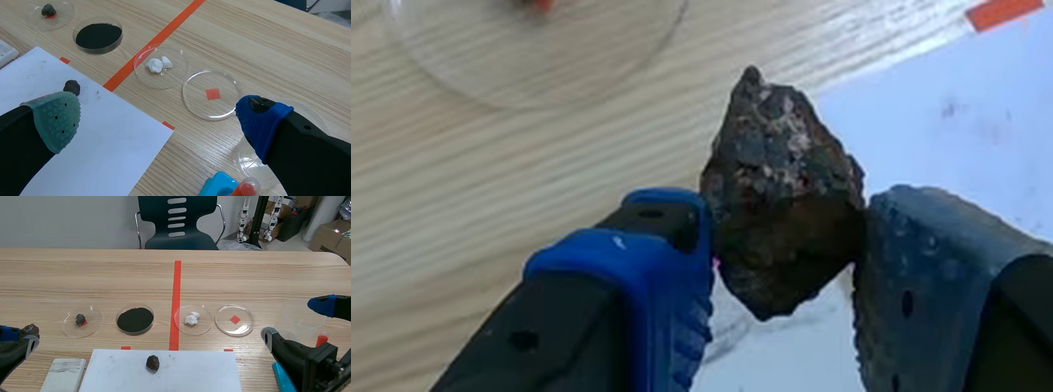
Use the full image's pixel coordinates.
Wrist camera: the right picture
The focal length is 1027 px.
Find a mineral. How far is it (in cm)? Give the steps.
Position in the image: (786, 195)
Endpoints: (713, 236), (836, 140)
Span in pixels = √((836 − 713)² + (236 − 140)²) = 156 px
Physical span ≈ 2.1 cm
Depth = focal length × physical span / span in pixels = 1027 × 2.1 / 156 = 13.8 cm
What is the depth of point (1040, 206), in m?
0.261
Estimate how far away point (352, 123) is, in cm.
29.0
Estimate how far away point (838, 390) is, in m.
0.243
